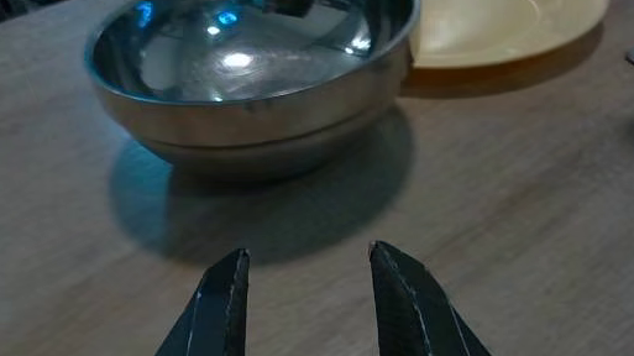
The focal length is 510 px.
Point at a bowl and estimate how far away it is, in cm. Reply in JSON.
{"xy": [255, 57], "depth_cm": 28.1}
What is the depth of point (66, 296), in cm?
20.1
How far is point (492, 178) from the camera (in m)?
0.216
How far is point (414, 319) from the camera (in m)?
0.078
